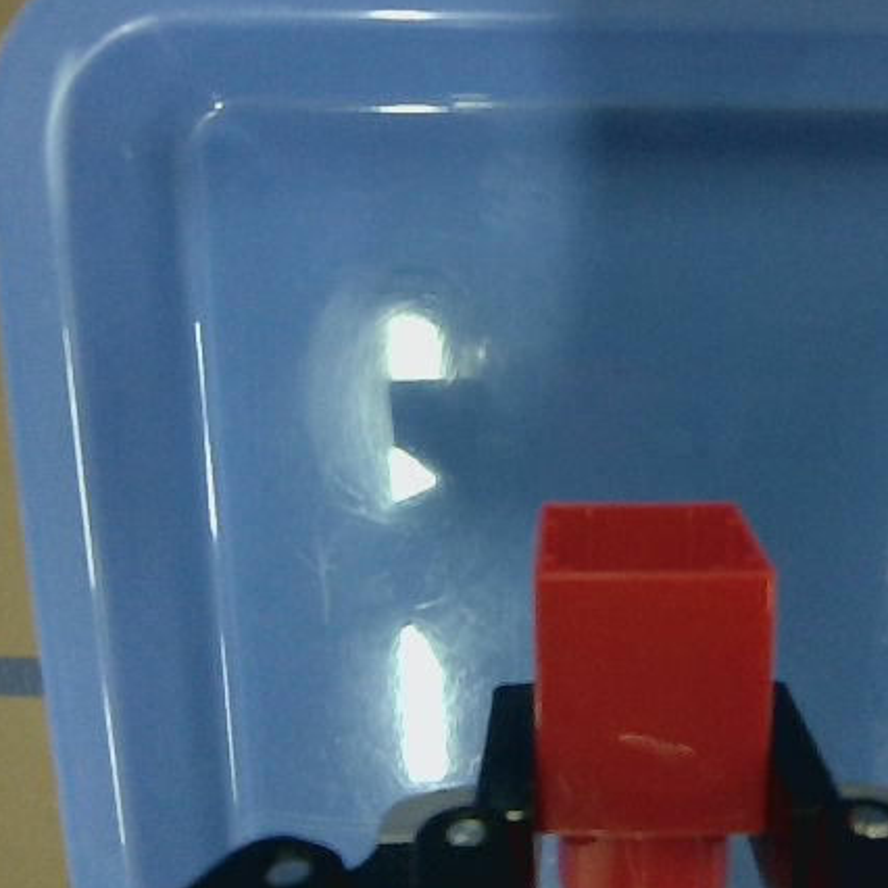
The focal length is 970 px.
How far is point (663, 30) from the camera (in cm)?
17.2
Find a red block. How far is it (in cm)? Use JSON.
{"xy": [649, 682], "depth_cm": 12.5}
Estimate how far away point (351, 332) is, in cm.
20.4
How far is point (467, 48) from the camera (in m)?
0.178
